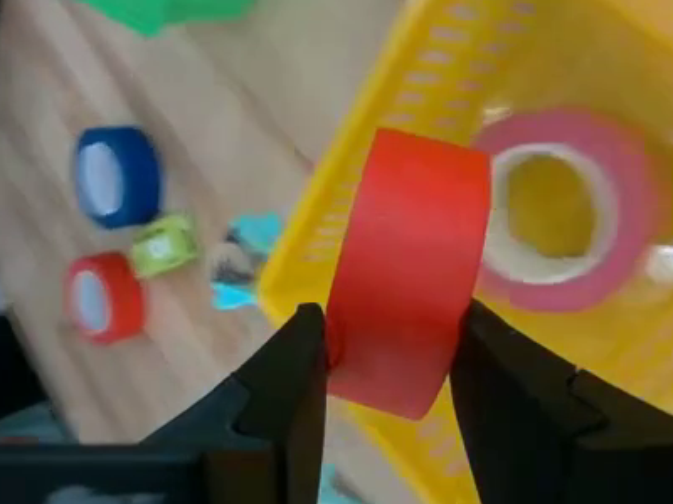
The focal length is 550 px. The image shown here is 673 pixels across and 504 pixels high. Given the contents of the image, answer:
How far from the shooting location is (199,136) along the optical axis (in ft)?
0.96

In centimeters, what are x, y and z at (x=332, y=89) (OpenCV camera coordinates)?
(-0.2, -6.9, 23.1)

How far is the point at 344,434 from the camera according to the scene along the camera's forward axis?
270mm

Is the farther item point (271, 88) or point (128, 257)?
point (128, 257)

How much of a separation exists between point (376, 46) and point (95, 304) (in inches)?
9.96

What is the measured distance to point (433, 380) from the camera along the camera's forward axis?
0.328 feet

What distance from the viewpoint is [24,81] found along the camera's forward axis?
41.2 centimetres

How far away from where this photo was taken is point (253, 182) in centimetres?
27.5

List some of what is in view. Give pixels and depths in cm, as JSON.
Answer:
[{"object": "pink roll", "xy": [561, 207], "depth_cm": 17.6}]

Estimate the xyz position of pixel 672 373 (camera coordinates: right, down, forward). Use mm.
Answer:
(87, 31, 139)

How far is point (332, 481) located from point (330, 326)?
208mm

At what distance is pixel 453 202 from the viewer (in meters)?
0.09

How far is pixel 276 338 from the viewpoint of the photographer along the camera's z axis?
87 millimetres

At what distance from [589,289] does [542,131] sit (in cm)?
4.7

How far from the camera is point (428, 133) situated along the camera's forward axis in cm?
17.7

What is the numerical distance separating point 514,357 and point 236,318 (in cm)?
24.0

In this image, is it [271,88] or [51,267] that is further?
[51,267]

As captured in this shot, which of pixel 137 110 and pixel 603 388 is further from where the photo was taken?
pixel 137 110
